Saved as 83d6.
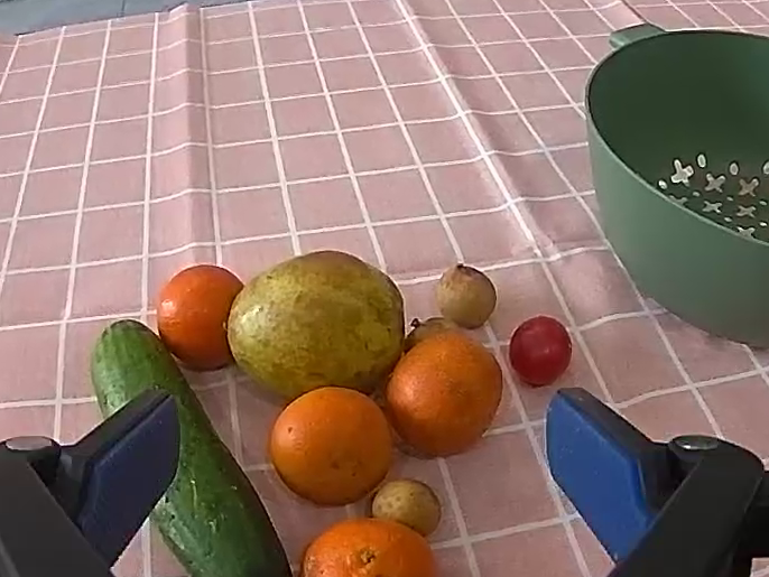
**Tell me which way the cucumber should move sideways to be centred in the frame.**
Right

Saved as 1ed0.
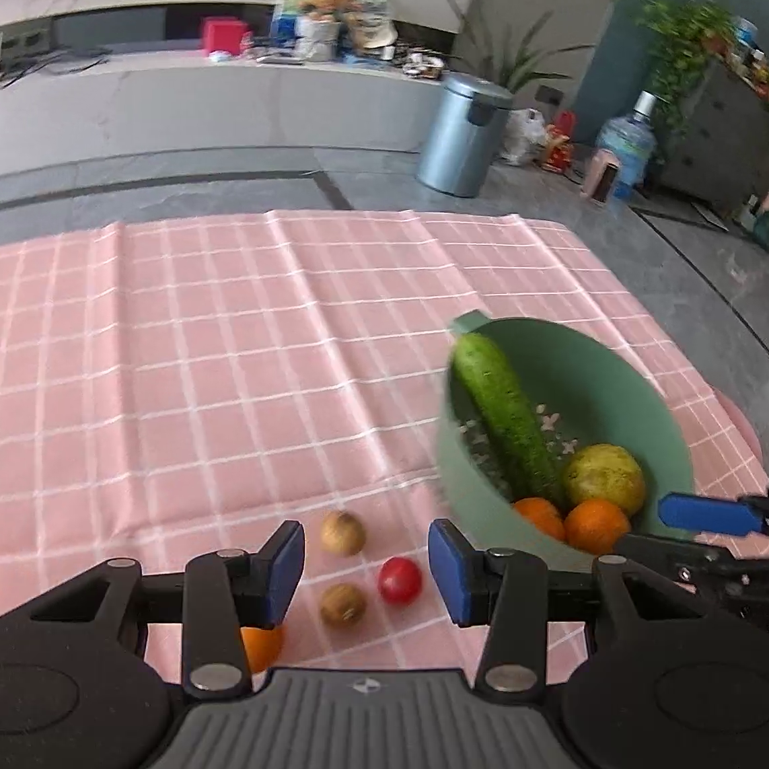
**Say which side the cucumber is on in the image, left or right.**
Right

